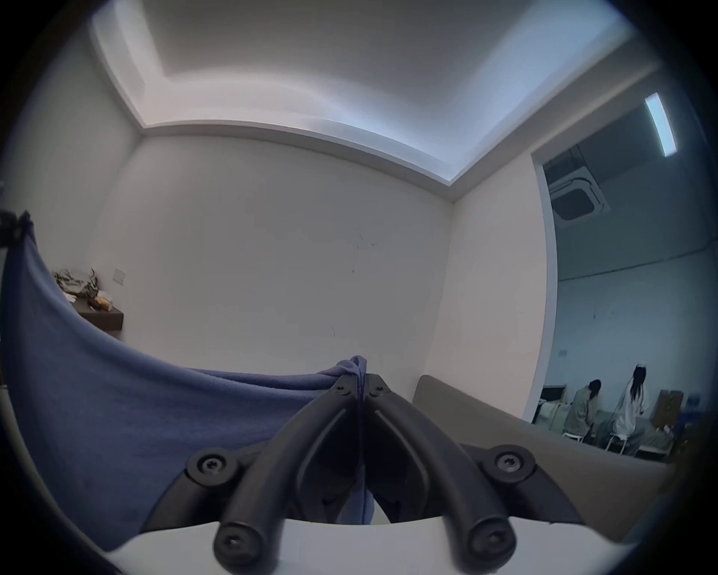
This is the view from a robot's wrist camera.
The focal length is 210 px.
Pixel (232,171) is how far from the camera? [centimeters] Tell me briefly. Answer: Looking through the camera, pixel (232,171) is about 124.5 cm away.
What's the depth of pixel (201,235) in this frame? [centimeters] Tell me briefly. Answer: Pixel (201,235) is at a depth of 116.0 cm.
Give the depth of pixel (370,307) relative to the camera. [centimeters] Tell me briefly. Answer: Pixel (370,307) appears at a camera distance of 136.3 cm.
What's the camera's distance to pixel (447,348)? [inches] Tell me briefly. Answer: The z-distance from the camera to pixel (447,348) is 48.9 in.
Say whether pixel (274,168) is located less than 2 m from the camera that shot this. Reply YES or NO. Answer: YES.
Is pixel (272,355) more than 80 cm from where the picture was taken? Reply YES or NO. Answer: YES.
